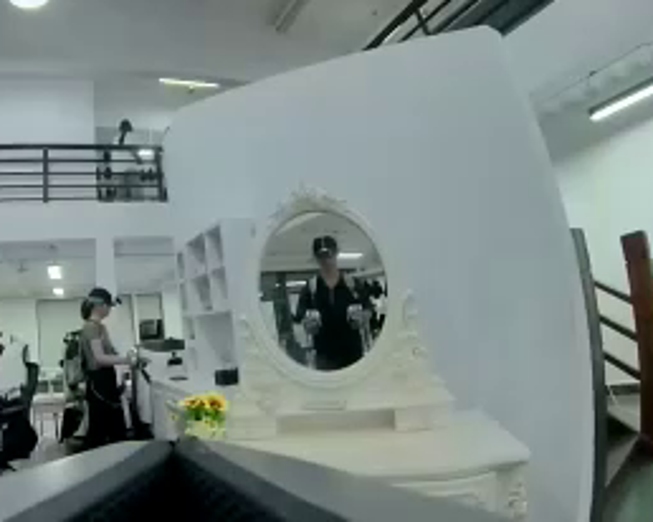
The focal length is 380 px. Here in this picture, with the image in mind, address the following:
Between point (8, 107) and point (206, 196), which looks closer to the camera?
point (206, 196)

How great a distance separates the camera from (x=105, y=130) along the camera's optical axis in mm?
4345

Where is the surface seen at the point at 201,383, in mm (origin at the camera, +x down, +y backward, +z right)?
(886, -2556, -840)

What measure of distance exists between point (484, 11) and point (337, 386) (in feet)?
10.450

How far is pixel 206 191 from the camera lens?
9.908 feet

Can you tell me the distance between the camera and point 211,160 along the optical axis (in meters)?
3.018

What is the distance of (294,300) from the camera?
1493mm

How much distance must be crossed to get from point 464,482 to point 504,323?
1.976 ft

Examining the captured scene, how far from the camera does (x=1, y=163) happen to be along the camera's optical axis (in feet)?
10.964

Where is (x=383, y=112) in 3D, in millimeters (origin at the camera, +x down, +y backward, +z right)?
(-642, -1715, 273)

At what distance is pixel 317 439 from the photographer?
116.8cm

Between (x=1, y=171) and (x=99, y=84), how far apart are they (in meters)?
1.995

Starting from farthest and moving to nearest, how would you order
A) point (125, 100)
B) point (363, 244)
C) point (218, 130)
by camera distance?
1. point (125, 100)
2. point (218, 130)
3. point (363, 244)

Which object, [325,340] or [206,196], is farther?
[206,196]

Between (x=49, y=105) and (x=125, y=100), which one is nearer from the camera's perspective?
(x=49, y=105)

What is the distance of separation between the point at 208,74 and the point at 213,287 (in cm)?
382.2

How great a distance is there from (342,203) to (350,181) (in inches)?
19.26

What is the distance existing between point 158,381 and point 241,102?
2.272 metres

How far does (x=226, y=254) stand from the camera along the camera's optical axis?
254.0 cm

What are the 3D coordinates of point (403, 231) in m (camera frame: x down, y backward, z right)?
(-0.113, -1.605, 0.307)

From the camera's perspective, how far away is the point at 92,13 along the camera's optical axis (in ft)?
13.267

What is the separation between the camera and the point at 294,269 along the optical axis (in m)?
1.489

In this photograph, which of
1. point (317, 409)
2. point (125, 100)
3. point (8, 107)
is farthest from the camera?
point (125, 100)
